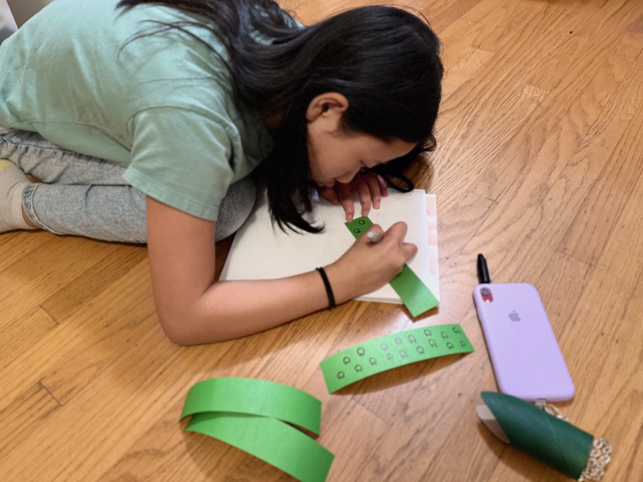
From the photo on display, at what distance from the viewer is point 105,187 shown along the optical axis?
0.83 meters

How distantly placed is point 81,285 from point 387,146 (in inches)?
22.1

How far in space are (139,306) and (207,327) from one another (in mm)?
169

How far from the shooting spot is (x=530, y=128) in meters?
1.04

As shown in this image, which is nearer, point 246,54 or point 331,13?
point 246,54

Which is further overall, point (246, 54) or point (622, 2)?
point (622, 2)

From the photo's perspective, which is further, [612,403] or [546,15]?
[546,15]

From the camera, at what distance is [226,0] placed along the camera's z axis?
681 mm

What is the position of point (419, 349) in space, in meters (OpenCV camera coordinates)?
(0.14, 0.16, 0.68)

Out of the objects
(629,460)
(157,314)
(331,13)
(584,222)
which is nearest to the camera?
(629,460)

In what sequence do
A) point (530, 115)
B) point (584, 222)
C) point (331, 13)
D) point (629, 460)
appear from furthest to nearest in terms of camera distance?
point (331, 13) > point (530, 115) > point (584, 222) > point (629, 460)

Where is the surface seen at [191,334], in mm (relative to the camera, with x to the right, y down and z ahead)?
(-186, 134, 670)

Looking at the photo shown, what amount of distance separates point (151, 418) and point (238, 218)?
0.34m

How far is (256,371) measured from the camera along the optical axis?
68 centimetres

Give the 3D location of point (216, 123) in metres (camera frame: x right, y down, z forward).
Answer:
(-0.13, -0.15, 0.60)

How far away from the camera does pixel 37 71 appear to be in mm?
739

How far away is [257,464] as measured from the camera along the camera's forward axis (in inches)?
23.6

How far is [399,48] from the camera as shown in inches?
23.3

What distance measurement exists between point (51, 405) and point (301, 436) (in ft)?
1.19

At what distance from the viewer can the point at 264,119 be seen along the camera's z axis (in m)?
0.69

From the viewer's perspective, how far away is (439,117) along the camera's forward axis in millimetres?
1074

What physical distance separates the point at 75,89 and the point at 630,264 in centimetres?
94

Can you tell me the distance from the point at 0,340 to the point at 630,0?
1.87m
